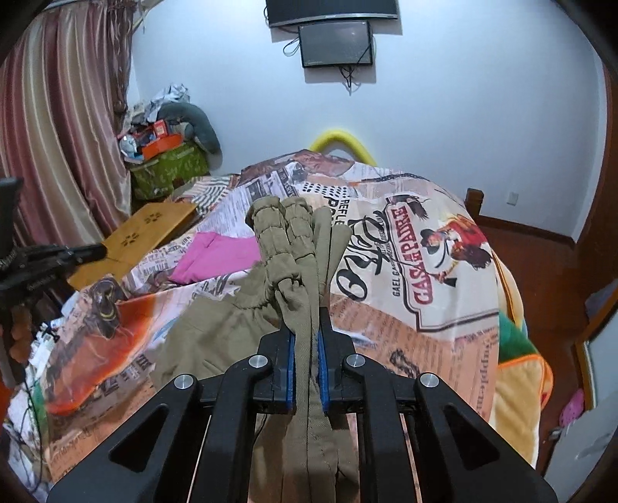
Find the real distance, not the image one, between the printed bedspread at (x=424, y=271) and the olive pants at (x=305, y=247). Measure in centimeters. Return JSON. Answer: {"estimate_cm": 33.4}
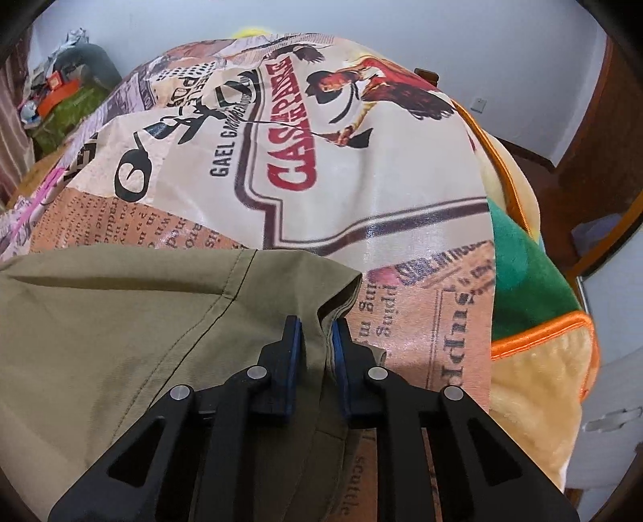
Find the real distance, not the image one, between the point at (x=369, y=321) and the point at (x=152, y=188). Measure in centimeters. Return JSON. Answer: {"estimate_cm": 15.8}
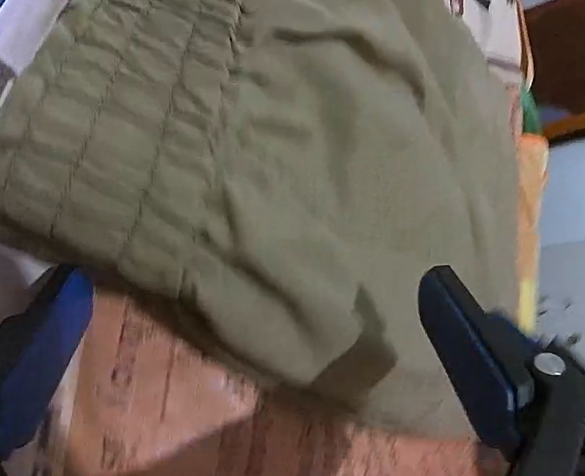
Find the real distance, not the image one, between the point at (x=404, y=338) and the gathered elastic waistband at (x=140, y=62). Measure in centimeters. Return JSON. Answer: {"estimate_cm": 12.1}
